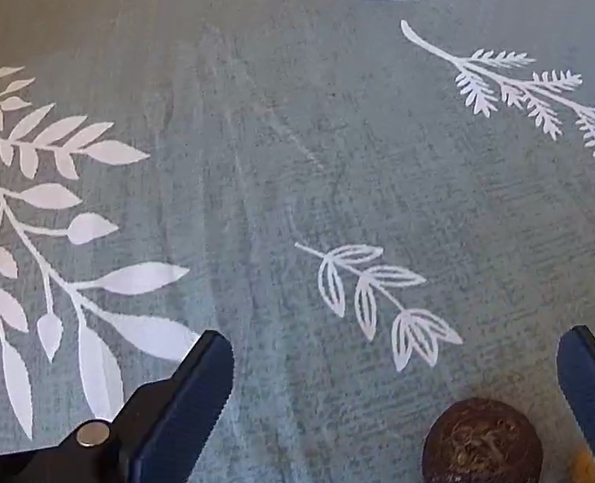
Looking at the spot at (412,117) and the spot at (489,247), the one further back is the spot at (412,117).
Looking at the spot at (8,398) and the spot at (516,123), the one further back is the spot at (516,123).
Looking at the spot at (37,71) and the spot at (4,330), the one further back is the spot at (37,71).
The range from the camera to the spot at (586,411) is eight centimetres.
The segment joining the spot at (37,71) and the spot at (586,411) has a length of thirty-eight centimetres.
The 3D distance between the spot at (4,330) and the spot at (8,398) comes to three centimetres.
